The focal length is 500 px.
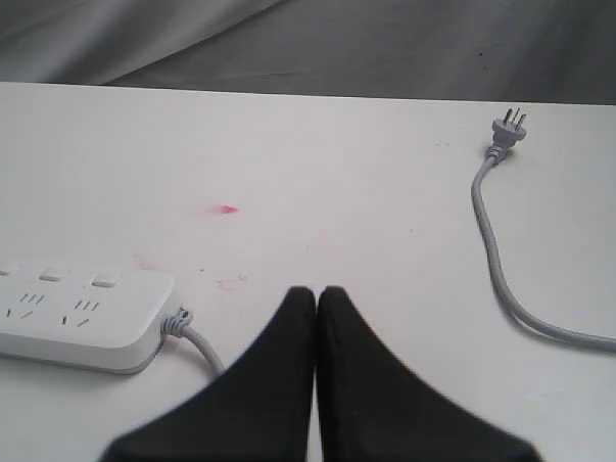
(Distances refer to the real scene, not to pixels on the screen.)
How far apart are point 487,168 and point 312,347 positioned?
0.442 m

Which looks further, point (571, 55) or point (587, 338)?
point (571, 55)

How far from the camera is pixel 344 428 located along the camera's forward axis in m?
0.063

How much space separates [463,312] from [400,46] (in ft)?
3.119

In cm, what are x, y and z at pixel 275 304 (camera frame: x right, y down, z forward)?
(-2.4, 5.3, 36.9)

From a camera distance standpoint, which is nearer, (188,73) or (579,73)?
(579,73)

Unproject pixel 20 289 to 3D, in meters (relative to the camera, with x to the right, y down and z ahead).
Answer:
(-0.196, 0.040, 0.351)

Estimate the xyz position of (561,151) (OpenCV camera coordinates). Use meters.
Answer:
(0.265, -0.083, 0.526)

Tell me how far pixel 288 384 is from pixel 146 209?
43.3 cm

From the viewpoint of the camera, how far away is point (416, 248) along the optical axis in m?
0.412

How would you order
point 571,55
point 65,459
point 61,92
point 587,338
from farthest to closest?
point 571,55, point 61,92, point 587,338, point 65,459

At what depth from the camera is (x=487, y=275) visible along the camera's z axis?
1.256 ft

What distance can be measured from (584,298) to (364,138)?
29.4 cm

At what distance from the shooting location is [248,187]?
0.501 m

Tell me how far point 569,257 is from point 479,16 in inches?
34.30

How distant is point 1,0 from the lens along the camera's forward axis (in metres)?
1.236

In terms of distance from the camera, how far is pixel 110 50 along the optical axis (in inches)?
50.11

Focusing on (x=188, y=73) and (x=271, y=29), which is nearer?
(x=271, y=29)

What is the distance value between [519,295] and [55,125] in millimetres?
582

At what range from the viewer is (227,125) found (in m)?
0.621

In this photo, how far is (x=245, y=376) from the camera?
0.255 ft

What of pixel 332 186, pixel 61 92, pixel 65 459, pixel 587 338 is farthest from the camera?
pixel 61 92

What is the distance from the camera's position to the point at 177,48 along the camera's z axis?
1245mm
